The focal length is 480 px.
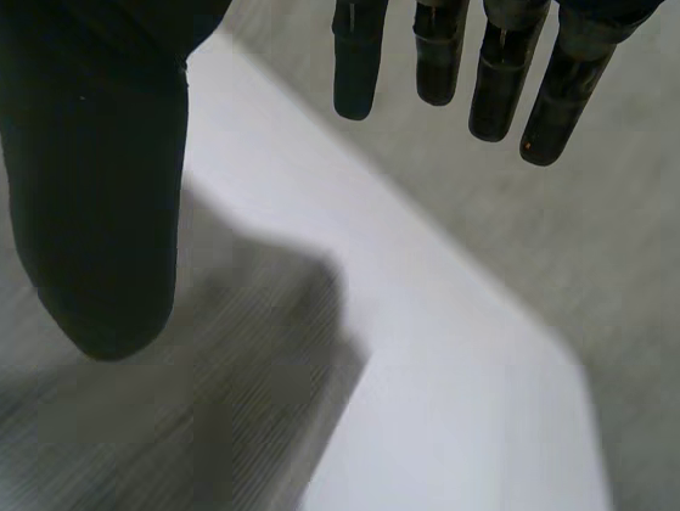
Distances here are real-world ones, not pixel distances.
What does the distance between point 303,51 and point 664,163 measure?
17.83 inches

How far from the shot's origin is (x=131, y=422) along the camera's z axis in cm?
20.4

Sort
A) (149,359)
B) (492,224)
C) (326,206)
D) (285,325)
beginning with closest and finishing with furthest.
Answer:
(149,359)
(285,325)
(326,206)
(492,224)

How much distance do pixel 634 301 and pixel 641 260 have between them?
53mm

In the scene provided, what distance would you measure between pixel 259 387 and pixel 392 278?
0.740 ft

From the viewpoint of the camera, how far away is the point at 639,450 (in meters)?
0.65

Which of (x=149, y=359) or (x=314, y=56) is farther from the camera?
(x=314, y=56)

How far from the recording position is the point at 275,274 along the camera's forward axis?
0.34 meters

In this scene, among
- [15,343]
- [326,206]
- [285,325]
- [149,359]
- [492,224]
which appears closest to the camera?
[15,343]

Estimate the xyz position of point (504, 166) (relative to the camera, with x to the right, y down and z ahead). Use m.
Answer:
(0.203, -0.110, 0.591)

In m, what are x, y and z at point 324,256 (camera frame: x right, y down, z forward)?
(-0.013, 0.001, 0.408)

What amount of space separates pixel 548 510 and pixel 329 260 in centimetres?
25.8

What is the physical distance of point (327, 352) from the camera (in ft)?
1.04

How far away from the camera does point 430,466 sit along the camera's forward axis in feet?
0.99

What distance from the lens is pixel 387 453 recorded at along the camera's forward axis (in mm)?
287

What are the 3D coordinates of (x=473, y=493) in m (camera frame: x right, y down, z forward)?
(0.089, 0.158, 0.313)

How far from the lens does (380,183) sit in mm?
641

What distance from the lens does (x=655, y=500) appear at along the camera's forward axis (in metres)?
0.67

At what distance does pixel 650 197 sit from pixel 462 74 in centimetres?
25.9

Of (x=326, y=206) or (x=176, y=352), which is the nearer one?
(x=176, y=352)

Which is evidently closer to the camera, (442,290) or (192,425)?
(192,425)

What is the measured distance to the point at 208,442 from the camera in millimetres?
220

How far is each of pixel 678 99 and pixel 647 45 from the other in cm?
6.6
